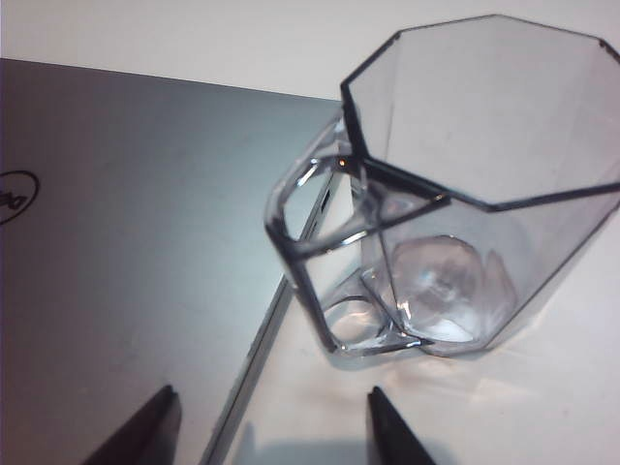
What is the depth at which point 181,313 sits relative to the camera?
178mm

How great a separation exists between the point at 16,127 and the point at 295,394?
23.3cm

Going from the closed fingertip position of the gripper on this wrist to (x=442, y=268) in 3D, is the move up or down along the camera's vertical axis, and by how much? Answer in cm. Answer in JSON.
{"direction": "up", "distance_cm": 2.6}

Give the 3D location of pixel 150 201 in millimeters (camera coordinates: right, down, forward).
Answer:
(-81, -14, 217)

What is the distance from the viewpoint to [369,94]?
0.433ft

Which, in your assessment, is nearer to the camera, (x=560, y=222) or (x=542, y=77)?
(x=560, y=222)

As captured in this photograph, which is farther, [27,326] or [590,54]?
[27,326]

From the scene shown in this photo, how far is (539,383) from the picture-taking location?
0.166 metres

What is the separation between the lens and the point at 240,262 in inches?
7.47

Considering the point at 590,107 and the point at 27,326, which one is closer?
the point at 590,107

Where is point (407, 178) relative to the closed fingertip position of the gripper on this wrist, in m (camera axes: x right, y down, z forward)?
(0.029, -0.049, 0.003)

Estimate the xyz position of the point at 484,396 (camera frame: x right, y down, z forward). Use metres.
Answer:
(0.063, 0.062, 0.166)

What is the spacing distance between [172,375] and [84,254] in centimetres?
7.8

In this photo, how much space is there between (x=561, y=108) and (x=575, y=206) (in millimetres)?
57

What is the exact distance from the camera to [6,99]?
0.286 meters

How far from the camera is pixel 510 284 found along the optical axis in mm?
130

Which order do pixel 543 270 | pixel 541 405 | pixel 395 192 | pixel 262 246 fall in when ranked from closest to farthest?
pixel 395 192 → pixel 543 270 → pixel 541 405 → pixel 262 246

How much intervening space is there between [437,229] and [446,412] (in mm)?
90

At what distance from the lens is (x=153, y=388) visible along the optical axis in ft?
0.525

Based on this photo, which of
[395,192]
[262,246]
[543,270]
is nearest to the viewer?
[395,192]

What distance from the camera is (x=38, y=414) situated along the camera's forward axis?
159 millimetres

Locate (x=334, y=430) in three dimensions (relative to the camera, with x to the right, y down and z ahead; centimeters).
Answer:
(0.7, 7.4, 16.3)

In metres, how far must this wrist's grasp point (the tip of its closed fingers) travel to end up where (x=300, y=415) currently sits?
0.079

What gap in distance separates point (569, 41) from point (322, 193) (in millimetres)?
115

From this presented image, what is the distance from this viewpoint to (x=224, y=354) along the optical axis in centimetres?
16.5

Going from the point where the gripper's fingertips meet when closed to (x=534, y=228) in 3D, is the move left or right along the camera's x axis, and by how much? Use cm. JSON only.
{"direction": "right", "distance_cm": 6.0}
